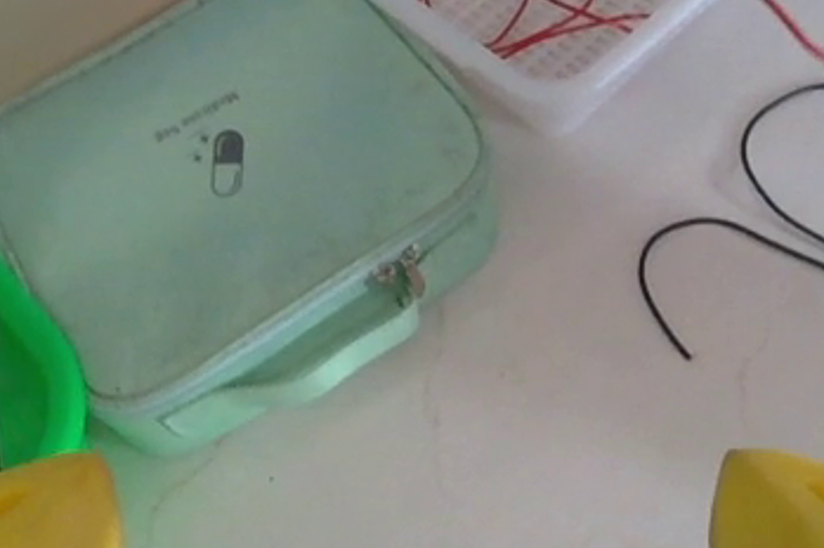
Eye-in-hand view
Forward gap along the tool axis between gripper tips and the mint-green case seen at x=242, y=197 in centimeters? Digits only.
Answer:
36.7
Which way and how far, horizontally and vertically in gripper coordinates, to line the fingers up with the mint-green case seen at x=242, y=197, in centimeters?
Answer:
8.7 left and 16.3 down
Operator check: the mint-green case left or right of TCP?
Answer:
left
